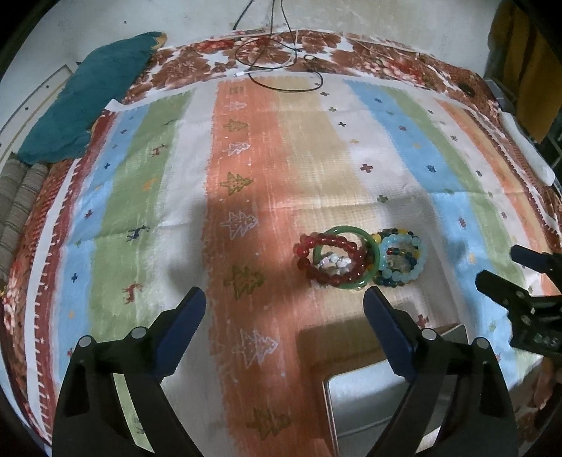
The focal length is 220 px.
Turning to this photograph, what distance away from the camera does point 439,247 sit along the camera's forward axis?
23.7cm

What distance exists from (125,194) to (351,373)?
0.36 m

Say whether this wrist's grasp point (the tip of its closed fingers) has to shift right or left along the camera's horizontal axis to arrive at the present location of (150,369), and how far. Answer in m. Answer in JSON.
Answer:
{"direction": "left", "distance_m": 0.044}

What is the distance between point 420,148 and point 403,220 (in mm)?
196

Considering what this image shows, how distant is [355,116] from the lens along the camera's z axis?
1.189ft

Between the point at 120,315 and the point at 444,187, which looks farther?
the point at 444,187

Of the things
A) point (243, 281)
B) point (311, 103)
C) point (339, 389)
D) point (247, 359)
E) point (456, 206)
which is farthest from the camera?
point (311, 103)

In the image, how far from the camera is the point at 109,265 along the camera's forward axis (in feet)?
0.69

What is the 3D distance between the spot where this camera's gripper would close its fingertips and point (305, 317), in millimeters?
87

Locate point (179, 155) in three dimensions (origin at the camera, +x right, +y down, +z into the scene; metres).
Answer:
(-0.166, -0.121, 0.298)

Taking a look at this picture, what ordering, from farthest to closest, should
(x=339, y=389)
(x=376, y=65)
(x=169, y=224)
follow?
1. (x=376, y=65)
2. (x=169, y=224)
3. (x=339, y=389)

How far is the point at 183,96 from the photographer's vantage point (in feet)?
1.29

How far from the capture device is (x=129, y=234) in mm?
232

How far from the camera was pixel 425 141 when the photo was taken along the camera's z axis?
0.35m

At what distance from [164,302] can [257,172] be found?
0.20 m

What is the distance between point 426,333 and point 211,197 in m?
0.26

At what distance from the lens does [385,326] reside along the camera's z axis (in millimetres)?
83

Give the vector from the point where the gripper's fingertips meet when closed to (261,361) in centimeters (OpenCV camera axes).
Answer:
(-2.1, 8.5, 4.2)

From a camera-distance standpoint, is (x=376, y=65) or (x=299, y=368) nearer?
(x=299, y=368)

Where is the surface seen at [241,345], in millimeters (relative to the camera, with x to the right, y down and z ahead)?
(-41, 106, 180)

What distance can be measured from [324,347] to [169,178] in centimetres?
29.5

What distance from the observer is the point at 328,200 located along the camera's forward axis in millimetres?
265

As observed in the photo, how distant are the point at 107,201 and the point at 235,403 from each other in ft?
1.09

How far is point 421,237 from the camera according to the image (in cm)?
24.4

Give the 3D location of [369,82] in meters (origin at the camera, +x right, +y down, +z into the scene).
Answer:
(0.238, -0.418, 0.464)

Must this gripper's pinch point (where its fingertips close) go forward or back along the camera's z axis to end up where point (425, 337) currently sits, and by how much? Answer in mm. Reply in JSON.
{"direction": "back", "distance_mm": 67}

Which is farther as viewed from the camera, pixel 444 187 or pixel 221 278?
pixel 444 187
